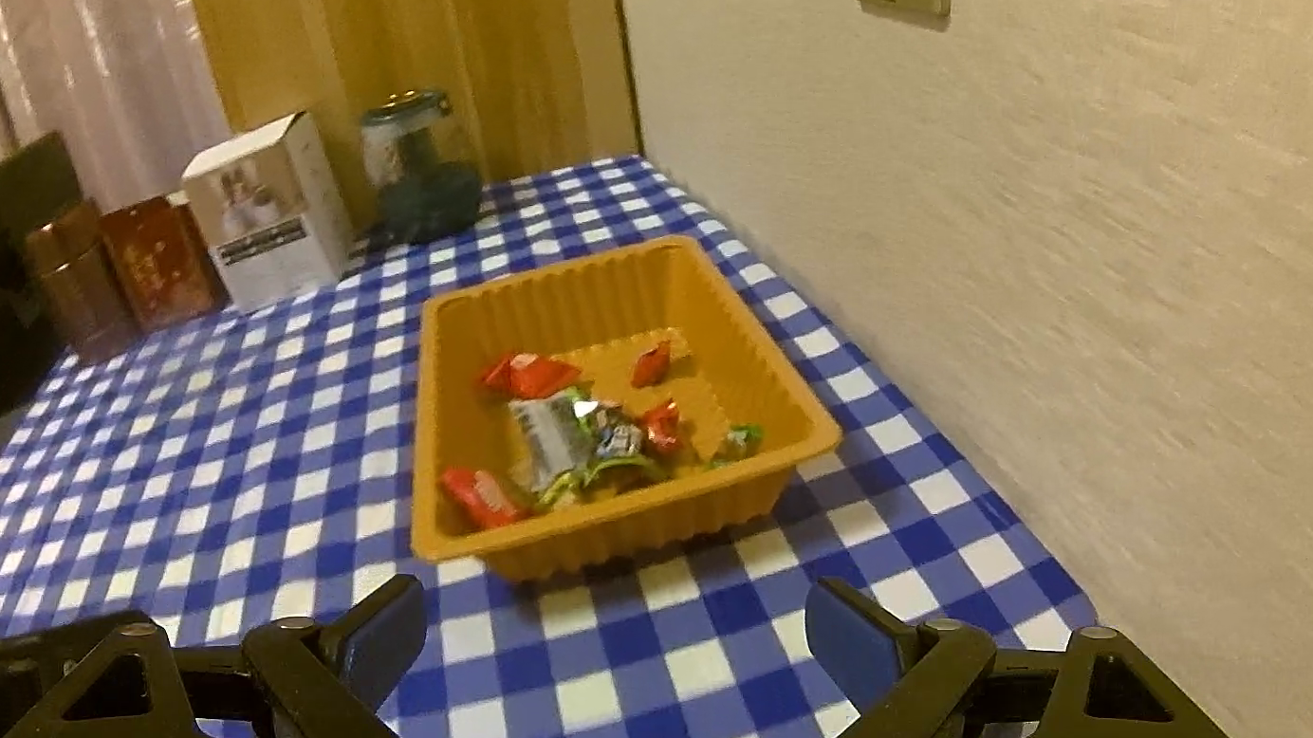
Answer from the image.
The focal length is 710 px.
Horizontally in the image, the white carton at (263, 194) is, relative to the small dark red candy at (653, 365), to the left.
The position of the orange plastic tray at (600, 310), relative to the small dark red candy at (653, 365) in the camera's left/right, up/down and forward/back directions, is 38 mm left, 46 mm up and 48 mm forward.
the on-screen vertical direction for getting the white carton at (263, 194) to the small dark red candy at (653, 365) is down
